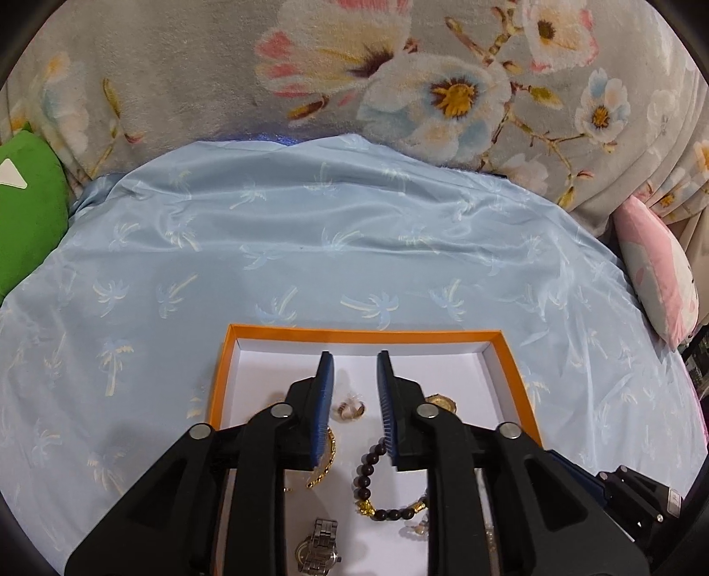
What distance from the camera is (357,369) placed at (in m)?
0.188

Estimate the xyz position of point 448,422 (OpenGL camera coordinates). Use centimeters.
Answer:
(2.8, -4.0, -7.0)

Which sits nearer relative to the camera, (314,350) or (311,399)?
(311,399)

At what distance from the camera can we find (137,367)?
6.08 inches

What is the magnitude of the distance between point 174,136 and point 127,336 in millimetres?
276

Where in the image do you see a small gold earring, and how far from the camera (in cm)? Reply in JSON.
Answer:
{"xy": [349, 409], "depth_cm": 16.8}

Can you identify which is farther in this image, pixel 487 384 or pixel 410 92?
pixel 410 92

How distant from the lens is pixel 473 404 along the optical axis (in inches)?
7.10

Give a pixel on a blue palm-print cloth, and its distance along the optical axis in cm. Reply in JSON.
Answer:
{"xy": [354, 247], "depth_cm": 28.8}

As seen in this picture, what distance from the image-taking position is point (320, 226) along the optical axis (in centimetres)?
28.3

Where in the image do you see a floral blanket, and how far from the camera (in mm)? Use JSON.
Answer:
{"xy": [354, 66], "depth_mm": 249}

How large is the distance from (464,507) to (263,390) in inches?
5.98

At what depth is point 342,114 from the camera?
12.16 inches

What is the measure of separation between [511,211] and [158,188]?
49.6cm

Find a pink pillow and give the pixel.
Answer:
[660, 283]

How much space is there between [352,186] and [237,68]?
0.699ft

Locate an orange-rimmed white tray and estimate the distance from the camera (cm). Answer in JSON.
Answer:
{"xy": [364, 337], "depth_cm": 18.3}

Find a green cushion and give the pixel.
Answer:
(26,208)

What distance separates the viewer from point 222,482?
5.8cm

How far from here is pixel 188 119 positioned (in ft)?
0.857

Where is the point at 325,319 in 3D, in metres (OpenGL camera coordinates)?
(-0.024, -0.026, -0.221)

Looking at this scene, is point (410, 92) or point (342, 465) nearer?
point (342, 465)

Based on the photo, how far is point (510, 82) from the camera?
0.830 ft
